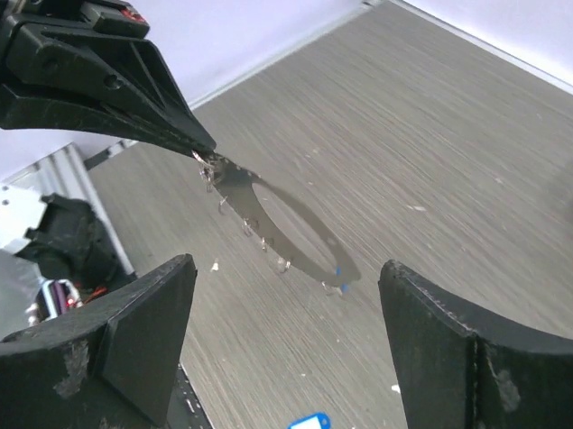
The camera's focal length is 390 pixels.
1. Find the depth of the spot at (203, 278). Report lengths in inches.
21.3 in
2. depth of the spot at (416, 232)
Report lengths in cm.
52.3 cm
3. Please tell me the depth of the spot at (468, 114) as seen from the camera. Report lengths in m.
0.618 m
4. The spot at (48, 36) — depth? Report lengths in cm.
17.7 cm
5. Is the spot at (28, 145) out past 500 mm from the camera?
yep
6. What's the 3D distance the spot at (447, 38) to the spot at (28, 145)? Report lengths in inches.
31.3 in
